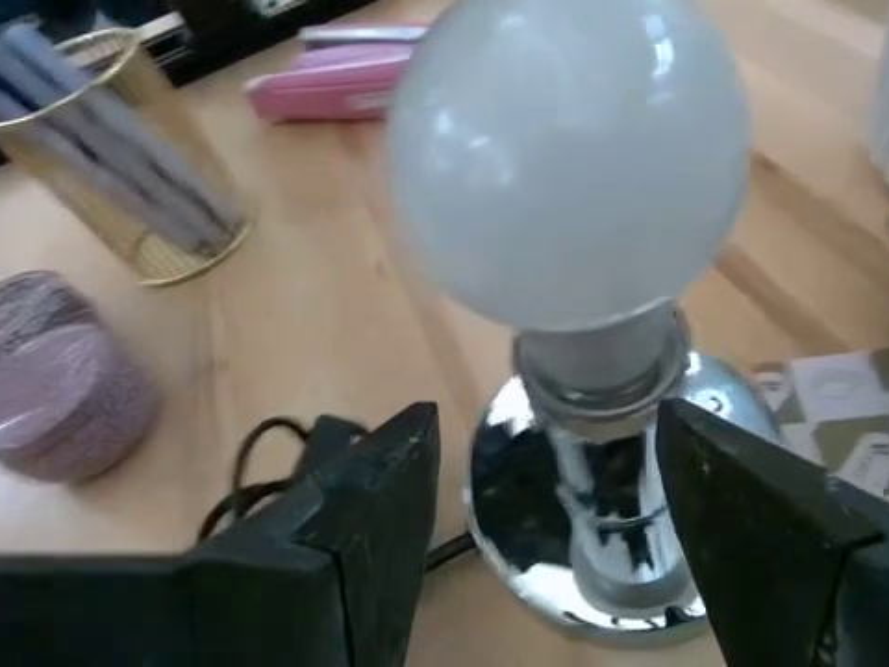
[request] Is the lightbulb less than 0.024 m from the gripper's fingertips? Return a boolean.
[reply] False
